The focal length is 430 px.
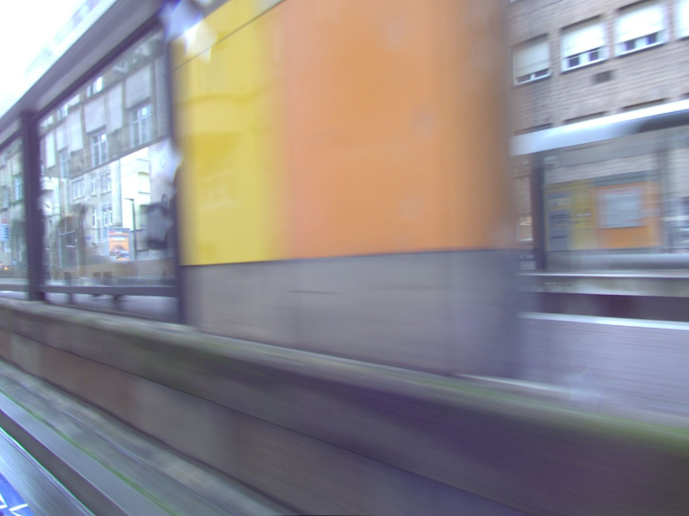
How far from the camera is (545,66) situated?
4.79ft

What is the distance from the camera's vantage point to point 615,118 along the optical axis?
142 centimetres

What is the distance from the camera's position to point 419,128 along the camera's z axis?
1.64 metres

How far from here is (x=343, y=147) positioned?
1806mm

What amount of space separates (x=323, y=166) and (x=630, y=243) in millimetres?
1177

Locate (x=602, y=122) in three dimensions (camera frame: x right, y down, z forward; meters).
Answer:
(0.84, -0.43, 1.43)

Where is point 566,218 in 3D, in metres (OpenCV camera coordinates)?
(0.73, -0.13, 1.45)

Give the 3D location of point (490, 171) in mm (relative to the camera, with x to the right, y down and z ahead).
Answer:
(513, -296, 1539)

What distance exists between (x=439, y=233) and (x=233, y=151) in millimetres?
1324

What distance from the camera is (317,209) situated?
1.94 metres

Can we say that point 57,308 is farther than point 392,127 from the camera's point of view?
Yes

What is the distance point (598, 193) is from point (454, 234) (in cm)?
47

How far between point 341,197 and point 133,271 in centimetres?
270

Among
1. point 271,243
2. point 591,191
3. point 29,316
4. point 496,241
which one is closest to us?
point 591,191

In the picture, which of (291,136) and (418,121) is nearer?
(418,121)

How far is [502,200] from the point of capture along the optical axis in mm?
1537

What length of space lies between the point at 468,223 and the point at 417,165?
0.33 m

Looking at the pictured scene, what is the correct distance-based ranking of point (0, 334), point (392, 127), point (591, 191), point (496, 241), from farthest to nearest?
point (0, 334) > point (392, 127) > point (496, 241) > point (591, 191)

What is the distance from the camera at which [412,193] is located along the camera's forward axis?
6.03 feet

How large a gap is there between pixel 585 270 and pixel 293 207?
4.00 feet

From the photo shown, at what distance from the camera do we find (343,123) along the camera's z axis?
1.81 meters

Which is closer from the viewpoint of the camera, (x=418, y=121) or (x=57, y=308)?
(x=418, y=121)

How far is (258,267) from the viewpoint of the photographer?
7.38 ft
